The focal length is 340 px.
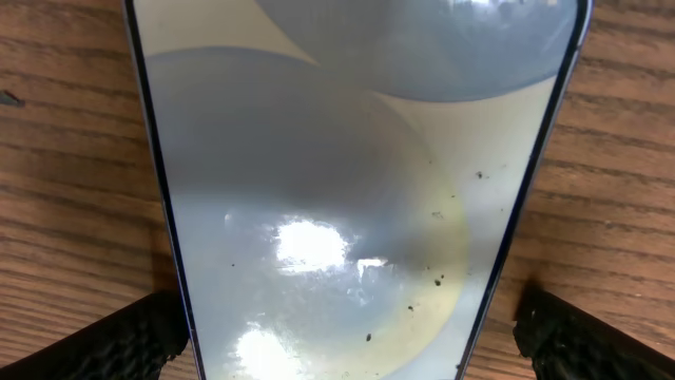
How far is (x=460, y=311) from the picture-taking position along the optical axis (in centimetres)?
9.4

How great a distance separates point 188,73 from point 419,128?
46 mm

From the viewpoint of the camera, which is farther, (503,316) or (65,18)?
(503,316)

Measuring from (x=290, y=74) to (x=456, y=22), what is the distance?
3.1 cm

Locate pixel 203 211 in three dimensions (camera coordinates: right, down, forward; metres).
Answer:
(-0.031, 0.005, 0.079)

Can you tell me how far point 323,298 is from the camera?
89 millimetres

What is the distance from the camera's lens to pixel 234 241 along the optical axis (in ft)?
0.269

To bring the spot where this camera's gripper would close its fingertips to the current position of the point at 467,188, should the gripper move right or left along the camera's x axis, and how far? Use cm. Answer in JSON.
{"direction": "right", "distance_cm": 3.0}

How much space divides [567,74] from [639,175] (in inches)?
1.29

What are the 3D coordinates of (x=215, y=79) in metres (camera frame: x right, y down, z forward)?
(-0.023, -0.021, 0.065)

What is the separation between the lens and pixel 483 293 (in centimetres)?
9.1

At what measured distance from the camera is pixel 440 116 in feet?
0.224

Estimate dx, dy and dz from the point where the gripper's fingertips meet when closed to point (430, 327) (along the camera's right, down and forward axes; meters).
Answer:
(0.027, 0.005, 0.000)

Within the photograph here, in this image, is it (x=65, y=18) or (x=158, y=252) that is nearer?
(x=65, y=18)

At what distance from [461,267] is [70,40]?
97 millimetres

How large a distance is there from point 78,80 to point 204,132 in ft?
0.087

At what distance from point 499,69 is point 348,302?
65mm

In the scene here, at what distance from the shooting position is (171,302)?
8.8 cm

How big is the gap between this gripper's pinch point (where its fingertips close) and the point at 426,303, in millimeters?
25

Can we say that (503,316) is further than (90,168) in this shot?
Yes

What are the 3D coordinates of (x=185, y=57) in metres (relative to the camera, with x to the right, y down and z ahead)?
(-0.028, -0.025, 0.063)

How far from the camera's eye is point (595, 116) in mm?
71

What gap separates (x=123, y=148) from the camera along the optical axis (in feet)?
0.244

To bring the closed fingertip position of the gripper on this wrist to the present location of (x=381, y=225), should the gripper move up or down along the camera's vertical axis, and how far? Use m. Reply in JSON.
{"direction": "up", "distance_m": 0.026}

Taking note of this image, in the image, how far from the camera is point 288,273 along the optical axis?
0.282ft
